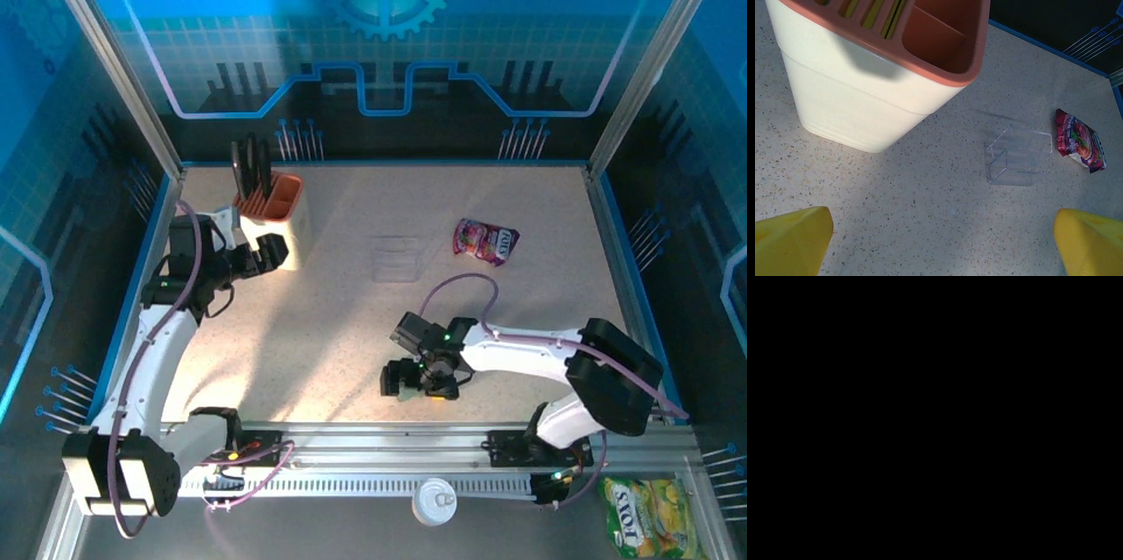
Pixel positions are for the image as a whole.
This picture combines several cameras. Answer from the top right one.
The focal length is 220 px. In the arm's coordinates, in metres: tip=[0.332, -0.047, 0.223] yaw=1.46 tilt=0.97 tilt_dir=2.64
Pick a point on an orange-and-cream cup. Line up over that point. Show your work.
Orange-and-cream cup: at (871, 86)
Spot straight below the gripper: (855, 225)
Gap right in the picture ≈ -0.029 m (measured parallel to the ground, though from here the point appears right of the landing spot)
Gap up in the picture ≈ 0.086 m
Picture right, in the arm's axes = (cos(yaw), sin(yaw)) = (cos(1.46), sin(1.46)) = (0.111, 0.994)
Picture up, in the arm's axes = (-sin(yaw), cos(yaw)) = (-0.994, 0.111)
Move = gap right × picture right + gap up × picture up = -0.029 × (0.111, 0.994) + 0.086 × (-0.994, 0.111) = (-0.089, -0.019) m
Target = tip + move = (0.332, -0.047) + (-0.089, -0.019) = (0.243, -0.066) m
Distance to move = √((-0.089)² + (-0.019)²) = 0.091 m
Lined up already (within 0.02 m)? 0.091 ≥ 0.02, so no
